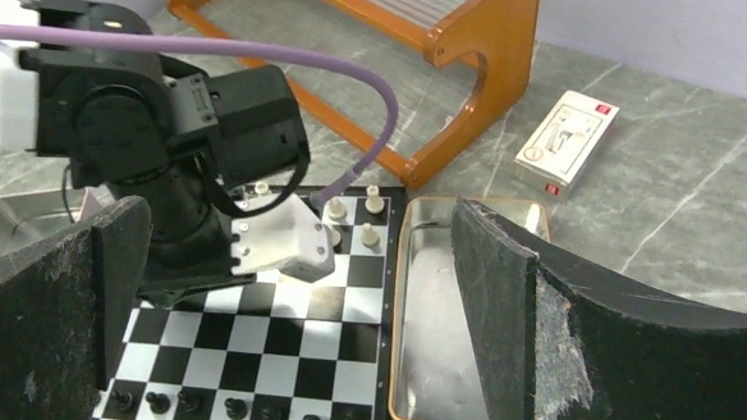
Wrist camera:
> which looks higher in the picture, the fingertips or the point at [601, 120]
the point at [601, 120]
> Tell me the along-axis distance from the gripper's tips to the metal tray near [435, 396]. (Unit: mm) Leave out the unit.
46
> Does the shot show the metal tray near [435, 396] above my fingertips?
no
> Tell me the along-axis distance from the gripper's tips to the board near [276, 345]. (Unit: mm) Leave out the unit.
89
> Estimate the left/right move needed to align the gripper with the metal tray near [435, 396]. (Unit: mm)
right: 95
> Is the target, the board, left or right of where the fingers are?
left
